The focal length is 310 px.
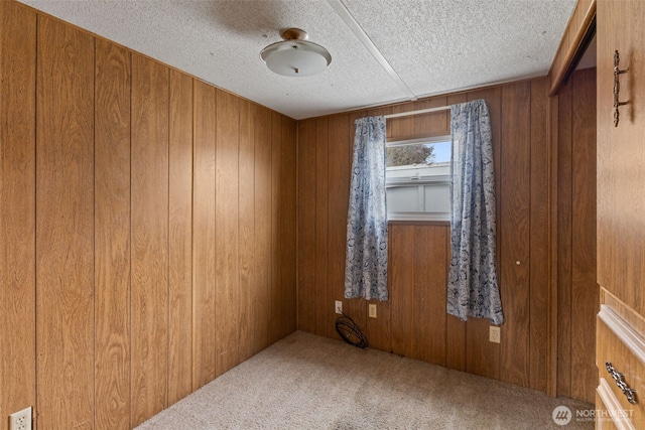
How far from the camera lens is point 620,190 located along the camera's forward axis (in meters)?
0.85

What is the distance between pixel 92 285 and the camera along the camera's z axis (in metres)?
1.66

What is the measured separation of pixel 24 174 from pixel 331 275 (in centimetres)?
231

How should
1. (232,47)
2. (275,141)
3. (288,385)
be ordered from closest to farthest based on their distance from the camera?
(232,47) → (288,385) → (275,141)

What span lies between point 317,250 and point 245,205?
88 cm

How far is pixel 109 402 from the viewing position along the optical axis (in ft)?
5.66

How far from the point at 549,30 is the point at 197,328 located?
2774 mm

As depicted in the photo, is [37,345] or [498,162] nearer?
[37,345]

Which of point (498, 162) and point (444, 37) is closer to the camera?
point (444, 37)

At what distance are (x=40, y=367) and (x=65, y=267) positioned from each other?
46 centimetres

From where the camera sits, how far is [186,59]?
75.8 inches

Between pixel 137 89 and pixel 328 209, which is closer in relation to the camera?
pixel 137 89

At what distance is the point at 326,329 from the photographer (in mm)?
3094

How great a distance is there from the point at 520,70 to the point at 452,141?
60cm

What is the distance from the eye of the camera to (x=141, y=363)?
74.4 inches

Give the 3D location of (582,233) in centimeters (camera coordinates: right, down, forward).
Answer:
(169, 12, 205)

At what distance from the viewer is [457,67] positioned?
80.0 inches

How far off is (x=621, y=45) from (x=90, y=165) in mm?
2179

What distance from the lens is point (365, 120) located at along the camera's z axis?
110 inches

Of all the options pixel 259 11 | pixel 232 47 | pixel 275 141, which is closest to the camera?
pixel 259 11

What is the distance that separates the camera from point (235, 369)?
8.18 feet

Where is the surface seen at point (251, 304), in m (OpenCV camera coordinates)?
(-0.61, 0.77, 2.71)

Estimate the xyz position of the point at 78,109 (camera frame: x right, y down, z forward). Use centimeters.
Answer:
(-124, -54, 159)
